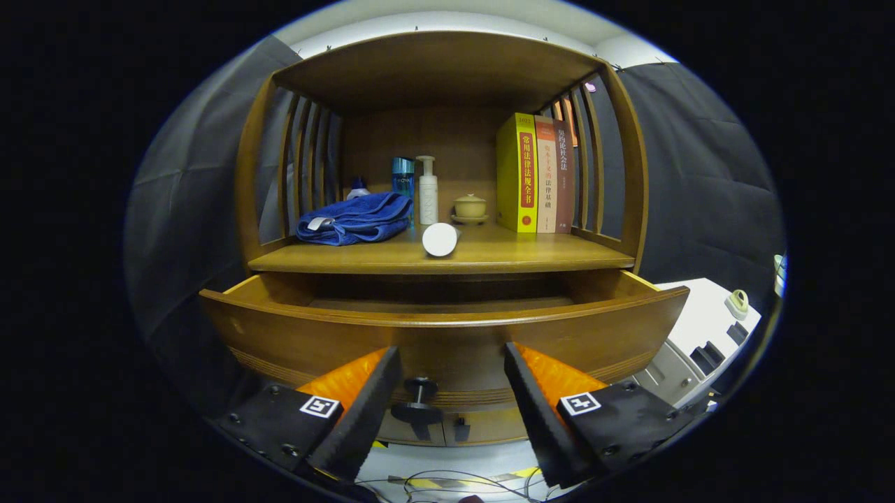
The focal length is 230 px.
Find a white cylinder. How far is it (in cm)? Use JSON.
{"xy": [440, 239], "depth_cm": 23.1}
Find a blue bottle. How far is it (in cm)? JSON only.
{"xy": [403, 176], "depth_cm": 45.8}
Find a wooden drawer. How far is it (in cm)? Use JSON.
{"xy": [447, 335], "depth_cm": 14.1}
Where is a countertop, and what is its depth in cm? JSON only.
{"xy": [489, 260], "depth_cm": 23.4}
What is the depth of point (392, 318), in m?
0.14
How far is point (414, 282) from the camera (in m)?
0.45
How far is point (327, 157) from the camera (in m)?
0.41
